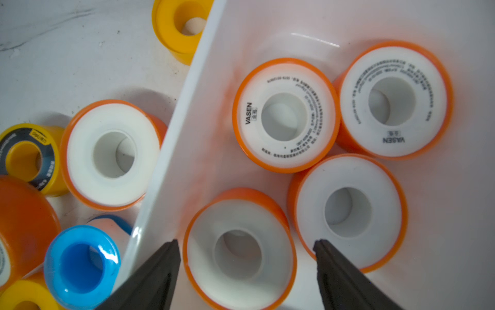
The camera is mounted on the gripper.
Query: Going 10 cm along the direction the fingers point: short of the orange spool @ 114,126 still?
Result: No
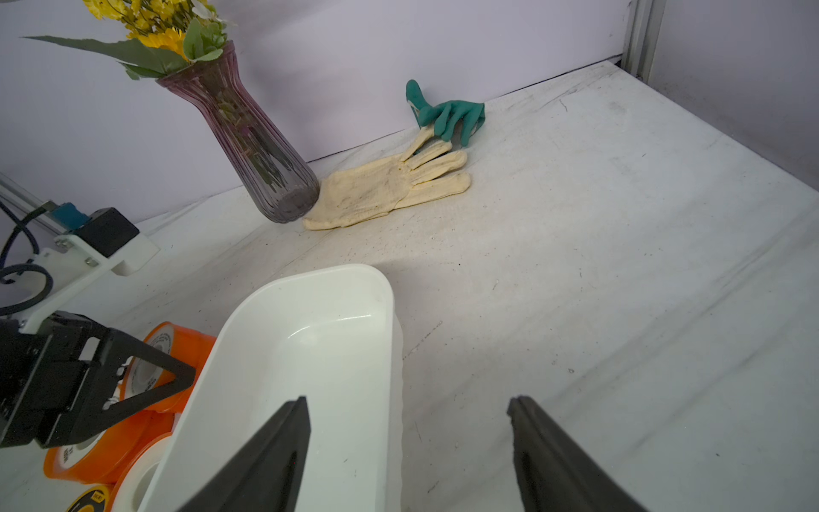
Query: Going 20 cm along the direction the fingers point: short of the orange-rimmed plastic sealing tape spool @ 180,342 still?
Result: No
